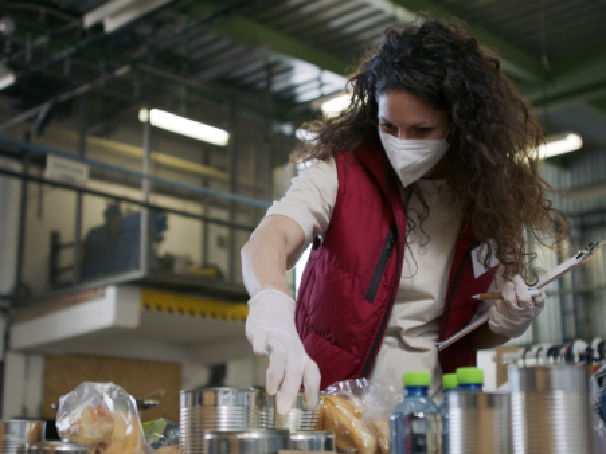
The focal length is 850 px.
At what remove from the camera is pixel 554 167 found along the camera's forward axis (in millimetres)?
12810

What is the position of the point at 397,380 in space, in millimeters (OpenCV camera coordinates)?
(199, 325, 1789)

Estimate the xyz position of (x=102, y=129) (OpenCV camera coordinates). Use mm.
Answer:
(-2585, -1259, 11054)

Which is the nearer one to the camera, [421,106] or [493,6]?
[421,106]

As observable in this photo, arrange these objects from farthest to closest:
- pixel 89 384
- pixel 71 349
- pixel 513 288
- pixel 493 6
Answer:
pixel 71 349
pixel 493 6
pixel 513 288
pixel 89 384

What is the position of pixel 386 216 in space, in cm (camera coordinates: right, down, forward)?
(18, -2, 184)

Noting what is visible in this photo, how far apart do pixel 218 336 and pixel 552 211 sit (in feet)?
30.4

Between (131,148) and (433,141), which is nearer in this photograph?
(433,141)

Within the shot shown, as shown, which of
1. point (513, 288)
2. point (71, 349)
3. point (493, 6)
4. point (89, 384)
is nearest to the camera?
point (89, 384)

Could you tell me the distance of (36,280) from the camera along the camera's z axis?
11.0 meters

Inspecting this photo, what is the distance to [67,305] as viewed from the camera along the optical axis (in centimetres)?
974

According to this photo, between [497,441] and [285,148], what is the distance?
357 inches

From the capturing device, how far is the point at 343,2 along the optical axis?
8.34 m

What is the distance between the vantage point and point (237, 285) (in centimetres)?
962

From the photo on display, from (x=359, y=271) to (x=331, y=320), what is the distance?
0.12m

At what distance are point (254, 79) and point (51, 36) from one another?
115 inches

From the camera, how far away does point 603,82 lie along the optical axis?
31.0 ft

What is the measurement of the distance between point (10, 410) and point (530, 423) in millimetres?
10195

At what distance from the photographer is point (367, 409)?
140 cm

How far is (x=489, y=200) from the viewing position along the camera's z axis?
6.05 feet

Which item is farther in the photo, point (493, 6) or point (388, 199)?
point (493, 6)

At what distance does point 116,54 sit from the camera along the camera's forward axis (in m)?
8.91

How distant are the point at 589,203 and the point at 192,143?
6.25 m
